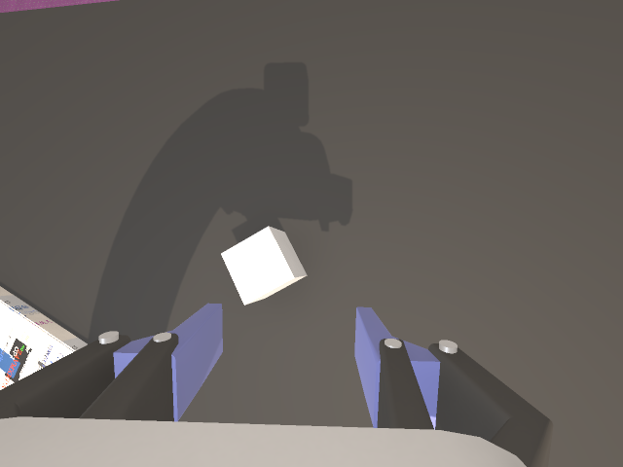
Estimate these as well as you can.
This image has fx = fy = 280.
Q1. Who's closer to the camera, the block at <263, 265> or the spot at <169, 185>?
A1. Comparing how far the block at <263, 265> and the spot at <169, 185> are from the camera, the nearer is the block at <263, 265>.

Q2. Who's closer to the camera, the spot at <560, 188> or the spot at <41, 20>?
A2. Comparing how far the spot at <560, 188> and the spot at <41, 20> are from the camera, the nearer is the spot at <560, 188>.

Q3. depth from camera for the spot at <303, 271>
In inches, please.
A3. From the viewpoint of this photo, the spot at <303, 271> is 9.2 inches away.

Q4. Give the 3D distance separating the spot at <41, 20> and the spot at <560, 188>. In inches, please.
A4. The 3D distance between the spot at <41, 20> and the spot at <560, 188> comes to 22.5 inches.

Q5. Depth of the spot at <347, 253> from the viewer (inches)?
A5. The range from the camera to the spot at <347, 253> is 9.3 inches.

Q6. So how far away from us is the spot at <542, 374> in this picture (inches)?
A6. The camera sees the spot at <542, 374> at a depth of 7.9 inches.

Q7. What is the distance between the spot at <577, 349> and the block at <263, 265>, measured point to point (inches)?
A7. The Euclidean distance from the spot at <577, 349> to the block at <263, 265> measures 9.0 inches.

Q8. Estimate depth: the spot at <577, 349>. In inches, please.
A8. Relative to the camera, the spot at <577, 349> sits at a depth of 7.8 inches.

